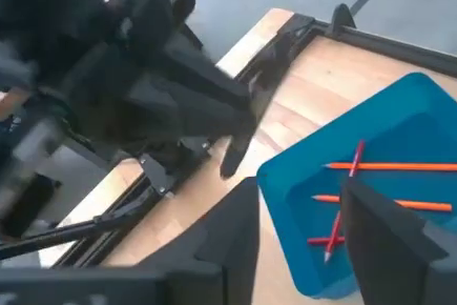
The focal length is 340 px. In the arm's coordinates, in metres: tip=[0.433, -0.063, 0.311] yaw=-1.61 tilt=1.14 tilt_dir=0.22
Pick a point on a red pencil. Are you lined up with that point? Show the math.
Red pencil: at (360, 144)
Where the gripper would land if lowered straight down: below the picture
Gap right in the picture ≈ -0.036 m
Gap up in the picture ≈ 0.253 m
Picture right, in the arm's axes = (cos(yaw), sin(yaw)) = (cos(-1.61), sin(-1.61)) = (-0.039, -0.999)
Picture up, in the arm's axes = (-sin(yaw), cos(yaw)) = (0.999, -0.039)
Move = gap right · picture right + gap up · picture up = -0.036 · (-0.039, -0.999) + 0.253 · (0.999, -0.039) = (0.254, 0.026) m
Goal = tip + move = (0.433, -0.063) + (0.254, 0.026) = (0.687, -0.037) m
Length of the move = √(0.254² + 0.026²) = 0.255 m
Lined up (within 0.02 m)? 0.255 ≥ 0.02, so no
